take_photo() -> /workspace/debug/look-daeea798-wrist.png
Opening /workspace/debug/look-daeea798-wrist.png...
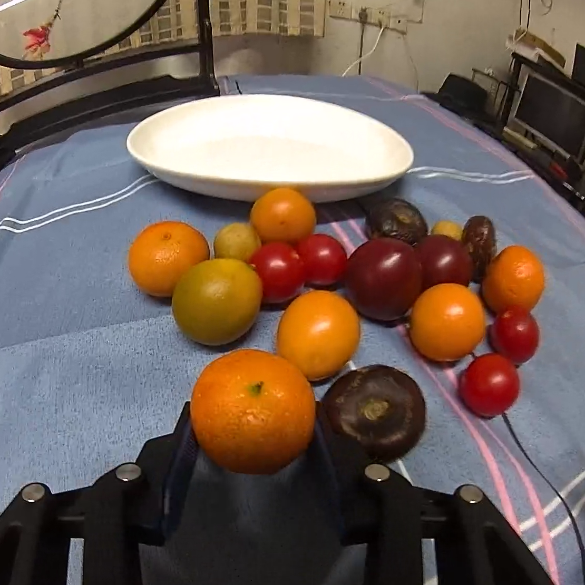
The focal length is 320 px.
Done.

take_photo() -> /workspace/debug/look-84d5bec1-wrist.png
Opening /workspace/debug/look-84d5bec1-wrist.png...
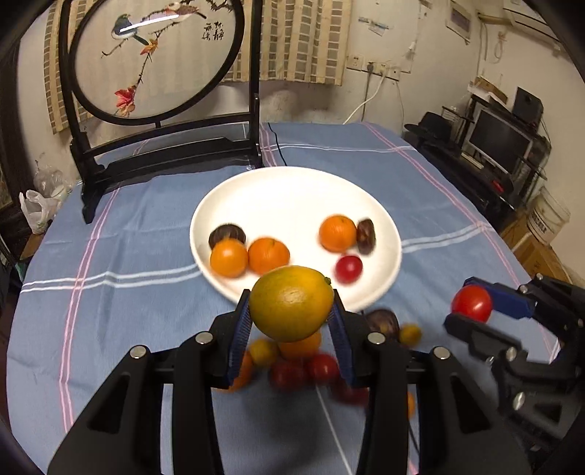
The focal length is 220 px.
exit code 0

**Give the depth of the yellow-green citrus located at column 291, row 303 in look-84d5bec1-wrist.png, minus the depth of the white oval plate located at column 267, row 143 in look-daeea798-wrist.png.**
-18.7 cm

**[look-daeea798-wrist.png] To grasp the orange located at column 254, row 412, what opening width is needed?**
4.1 cm

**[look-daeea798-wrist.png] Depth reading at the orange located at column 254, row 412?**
9.4 cm

